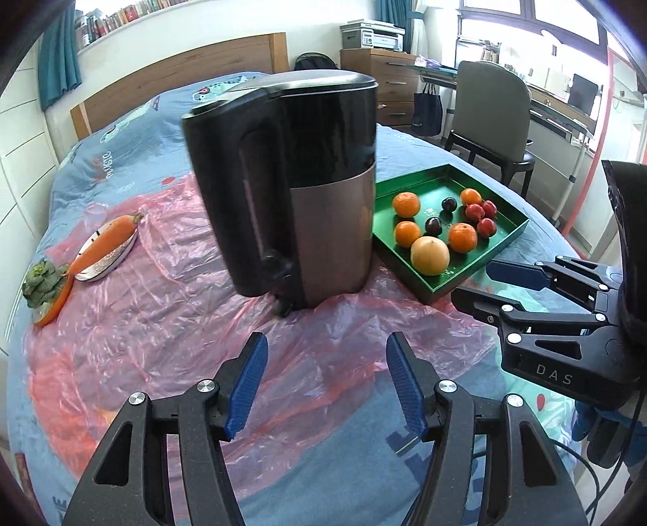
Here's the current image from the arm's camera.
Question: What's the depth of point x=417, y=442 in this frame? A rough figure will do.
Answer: 7 inches

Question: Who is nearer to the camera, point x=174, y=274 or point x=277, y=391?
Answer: point x=277, y=391

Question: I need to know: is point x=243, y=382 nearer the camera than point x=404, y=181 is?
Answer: yes

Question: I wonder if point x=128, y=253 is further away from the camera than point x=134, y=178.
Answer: no

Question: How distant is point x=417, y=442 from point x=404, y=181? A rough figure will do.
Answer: 16 inches

